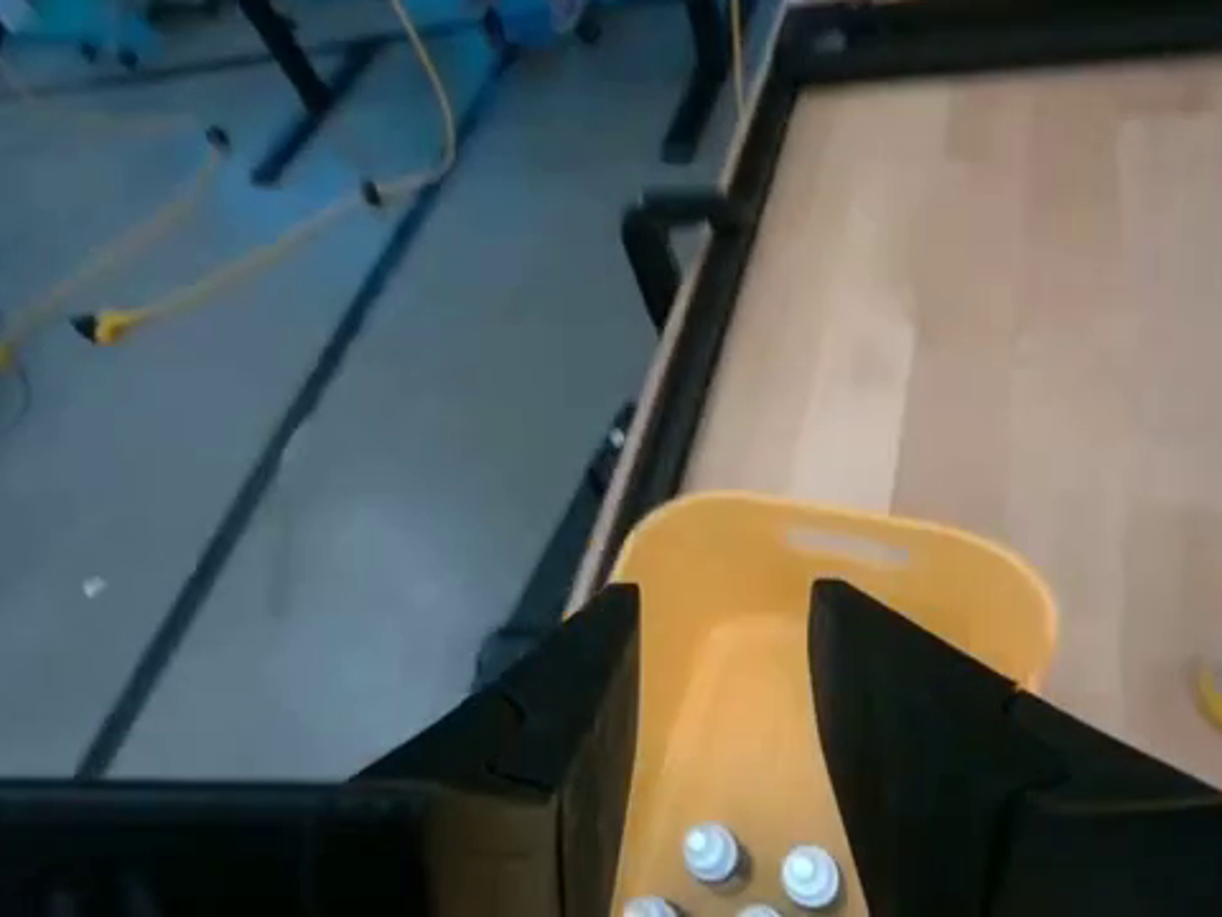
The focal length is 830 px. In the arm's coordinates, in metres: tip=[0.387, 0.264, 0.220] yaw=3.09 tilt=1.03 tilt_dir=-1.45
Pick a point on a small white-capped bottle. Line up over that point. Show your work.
Small white-capped bottle: at (810, 877)
Spot straight below the gripper: (867, 911)
Error right in the picture ≈ -0.014 m
Error up in the picture ≈ 0.004 m
Picture right, in the arm's axes = (cos(yaw), sin(yaw)) = (cos(3.09), sin(3.09)) = (-0.999, 0.052)
Picture up, in the arm's axes = (-sin(yaw), cos(yaw)) = (-0.052, -0.999)
Move = error right × picture right + error up × picture up = -0.014 × (-0.999, 0.052) + 0.004 × (-0.052, -0.999) = (0.014, -0.005) m
Goal = tip + move = (0.387, 0.264) + (0.014, -0.005) = (0.401, 0.259) m
Length of the move = √(0.014² + (-0.005)²) = 0.015 m
Lined up before moving (within 0.02 m)? 0.015 < 0.02, so yes
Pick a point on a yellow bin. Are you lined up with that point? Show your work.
Yellow bin: at (726, 556)
Spot straight below the gripper: (867, 911)
Error right in the picture ≈ -0.032 m
Error up in the picture ≈ 0.118 m
Picture right, in the arm's axes = (cos(yaw), sin(yaw)) = (cos(3.09), sin(3.09)) = (-0.999, 0.052)
Picture up, in the arm's axes = (-sin(yaw), cos(yaw)) = (-0.052, -0.999)
Move = error right × picture right + error up × picture up = -0.032 × (-0.999, 0.052) + 0.118 × (-0.052, -0.999) = (0.026, -0.120) m
Goal = tip + move = (0.387, 0.264) + (0.026, -0.120) = (0.413, 0.144) m
Length of the move = √(0.026² + (-0.120)²) = 0.123 m
Lined up (within 0.02 m)? 0.123 ≥ 0.02, so no
